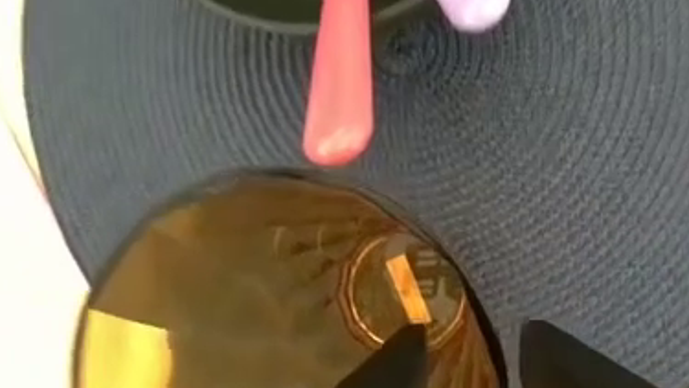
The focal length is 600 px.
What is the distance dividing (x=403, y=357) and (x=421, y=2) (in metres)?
0.134

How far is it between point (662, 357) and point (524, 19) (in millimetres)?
155

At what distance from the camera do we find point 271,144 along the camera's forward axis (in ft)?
0.934

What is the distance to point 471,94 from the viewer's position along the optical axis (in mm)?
259

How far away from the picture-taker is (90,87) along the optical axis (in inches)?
12.28

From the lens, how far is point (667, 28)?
23.7 centimetres

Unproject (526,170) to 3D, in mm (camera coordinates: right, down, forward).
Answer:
(79, -10, 250)

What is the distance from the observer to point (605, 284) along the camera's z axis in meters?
0.238

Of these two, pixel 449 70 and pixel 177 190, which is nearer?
pixel 449 70

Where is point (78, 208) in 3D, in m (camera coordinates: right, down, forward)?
(-0.130, 0.008, 0.310)

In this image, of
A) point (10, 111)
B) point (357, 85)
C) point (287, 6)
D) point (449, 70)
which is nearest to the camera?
point (357, 85)

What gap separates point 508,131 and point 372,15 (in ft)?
0.295

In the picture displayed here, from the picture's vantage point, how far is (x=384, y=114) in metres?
0.269

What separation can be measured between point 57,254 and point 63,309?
0.092ft

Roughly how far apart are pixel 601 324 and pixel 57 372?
0.267 metres

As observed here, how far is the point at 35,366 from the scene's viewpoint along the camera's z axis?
12.49 inches

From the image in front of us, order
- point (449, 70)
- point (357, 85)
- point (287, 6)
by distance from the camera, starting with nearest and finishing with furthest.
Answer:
1. point (357, 85)
2. point (287, 6)
3. point (449, 70)

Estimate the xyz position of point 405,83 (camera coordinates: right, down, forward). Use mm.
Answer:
(28, -48, 267)

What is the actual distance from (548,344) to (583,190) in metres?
0.173

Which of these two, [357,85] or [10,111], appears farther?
[10,111]

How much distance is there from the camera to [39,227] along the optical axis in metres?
0.319

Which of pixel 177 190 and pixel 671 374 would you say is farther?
pixel 177 190

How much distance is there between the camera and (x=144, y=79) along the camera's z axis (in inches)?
11.98
